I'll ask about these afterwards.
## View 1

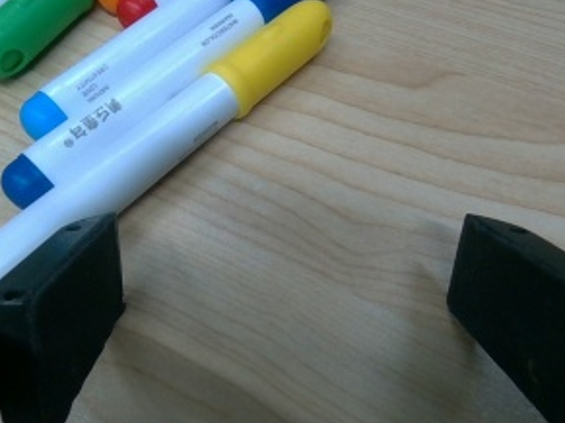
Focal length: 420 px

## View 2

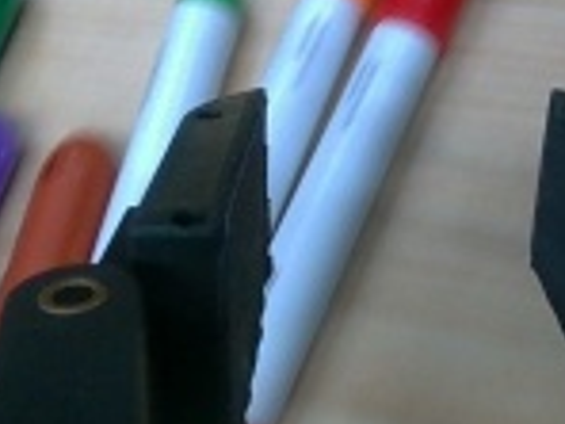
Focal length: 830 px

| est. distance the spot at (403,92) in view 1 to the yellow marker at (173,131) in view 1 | 7.4 cm |
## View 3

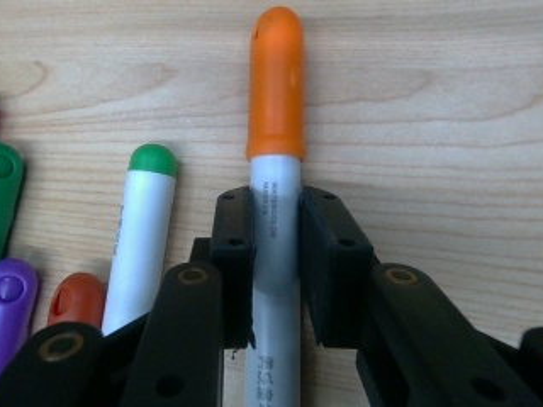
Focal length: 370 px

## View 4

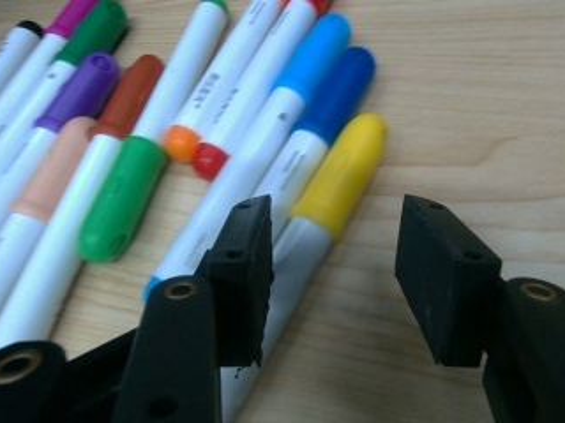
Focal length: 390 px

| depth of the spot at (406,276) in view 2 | 16.6 cm |
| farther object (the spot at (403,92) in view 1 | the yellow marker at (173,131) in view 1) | the spot at (403,92) in view 1 |
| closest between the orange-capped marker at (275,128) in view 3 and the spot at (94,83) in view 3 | the orange-capped marker at (275,128) in view 3 |
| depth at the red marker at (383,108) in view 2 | 16.2 cm |
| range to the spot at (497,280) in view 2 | 16.2 cm |
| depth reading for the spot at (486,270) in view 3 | 10.8 cm |
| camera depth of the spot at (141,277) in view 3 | 10.4 cm |
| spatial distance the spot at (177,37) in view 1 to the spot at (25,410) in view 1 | 10.8 cm |
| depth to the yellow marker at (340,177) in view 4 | 12.1 cm |
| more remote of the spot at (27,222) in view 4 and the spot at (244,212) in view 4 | the spot at (27,222) in view 4 |
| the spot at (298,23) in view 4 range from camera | 16.3 cm |
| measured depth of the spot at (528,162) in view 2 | 16.7 cm |
